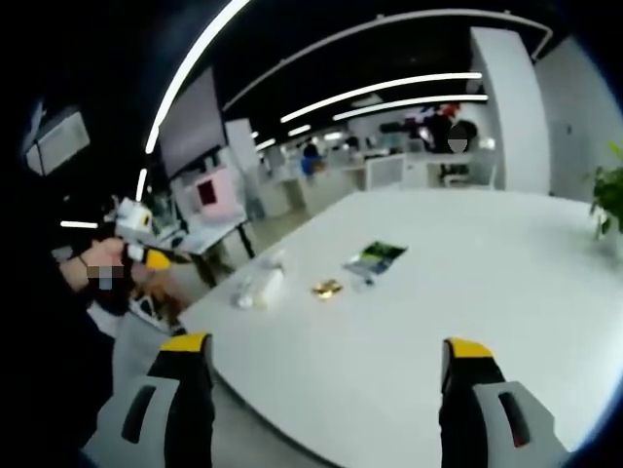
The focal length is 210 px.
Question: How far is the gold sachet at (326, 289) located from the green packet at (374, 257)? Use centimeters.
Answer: It comes to 16.1 centimeters.

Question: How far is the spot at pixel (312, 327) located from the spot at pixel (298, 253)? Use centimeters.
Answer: It comes to 34.8 centimeters.

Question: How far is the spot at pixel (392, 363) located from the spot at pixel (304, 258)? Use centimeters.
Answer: It comes to 44.3 centimeters.

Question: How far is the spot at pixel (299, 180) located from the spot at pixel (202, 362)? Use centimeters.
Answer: It comes to 325.3 centimeters.

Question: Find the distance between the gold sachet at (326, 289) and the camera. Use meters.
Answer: I'd estimate 0.484 meters.

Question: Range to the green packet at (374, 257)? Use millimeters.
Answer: It's 549 millimeters away.

